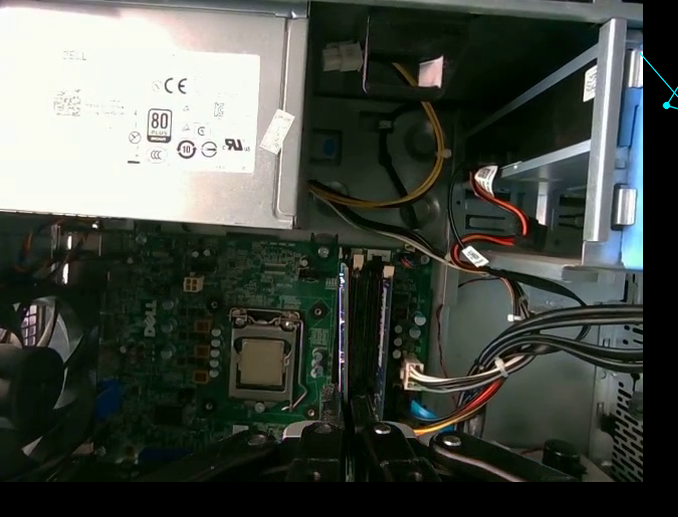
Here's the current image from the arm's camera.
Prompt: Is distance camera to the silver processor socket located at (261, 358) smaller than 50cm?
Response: Yes

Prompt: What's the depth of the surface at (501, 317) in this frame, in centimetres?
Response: 30.5cm

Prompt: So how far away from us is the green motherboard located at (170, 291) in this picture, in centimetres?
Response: 28.6cm

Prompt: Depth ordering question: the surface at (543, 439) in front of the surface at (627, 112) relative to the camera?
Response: No

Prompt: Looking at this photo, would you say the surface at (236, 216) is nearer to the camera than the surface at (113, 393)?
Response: Yes

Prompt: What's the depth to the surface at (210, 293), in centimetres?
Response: 28.8cm

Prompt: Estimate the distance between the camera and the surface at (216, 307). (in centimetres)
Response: 28.7cm

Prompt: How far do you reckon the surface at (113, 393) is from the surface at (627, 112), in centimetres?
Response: 33.3cm

